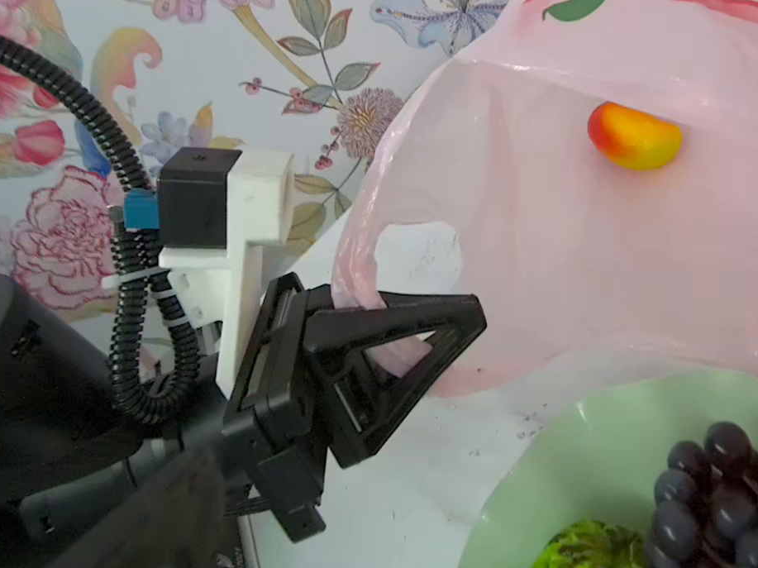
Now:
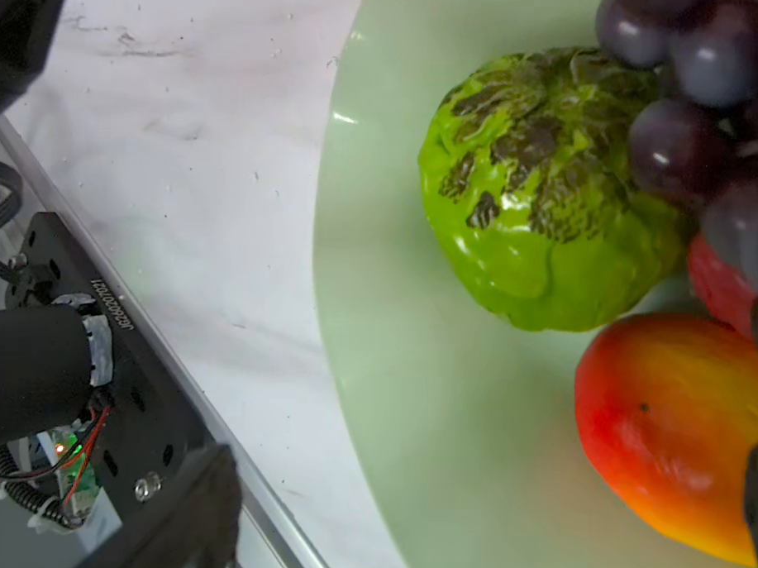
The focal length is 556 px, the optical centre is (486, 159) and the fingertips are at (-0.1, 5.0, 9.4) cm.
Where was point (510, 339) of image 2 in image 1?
out of view
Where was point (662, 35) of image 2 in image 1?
[673, 565]
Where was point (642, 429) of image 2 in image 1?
out of view
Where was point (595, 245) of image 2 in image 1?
out of view
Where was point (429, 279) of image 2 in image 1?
out of view
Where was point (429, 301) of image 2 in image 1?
out of view
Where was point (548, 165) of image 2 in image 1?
out of view
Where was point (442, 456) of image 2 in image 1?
out of view
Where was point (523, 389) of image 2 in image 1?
out of view
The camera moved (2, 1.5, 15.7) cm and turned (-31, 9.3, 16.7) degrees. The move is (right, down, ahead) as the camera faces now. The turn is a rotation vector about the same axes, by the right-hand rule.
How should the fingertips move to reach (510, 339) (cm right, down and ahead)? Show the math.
Match in image 1: out of view, so can't triangulate
Depth ≈ 16.9 cm
Right of the camera ≈ 0.7 cm
Down from the camera ≈ 5.1 cm
Offset = (right, down, depth) − fingertips = (0.7, 5.1, 16.9) − (-0.1, 5.0, 9.4) = (0.8, 0.1, 7.5) cm
Between the fingers? no
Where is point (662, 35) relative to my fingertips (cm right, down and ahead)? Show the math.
Match in image 1: (673, 565)
Lens distortion: small, but non-square pixels can throw off triangulation
Depth ≈ 10.3 cm
Right of the camera ≈ 3.3 cm
Down from the camera ≈ -2.1 cm
Offset = (right, down, depth) − fingertips = (3.3, -2.1, 10.3) − (-0.1, 5.0, 9.4) = (3.4, -7.1, 0.9) cm
Between the fingers? no
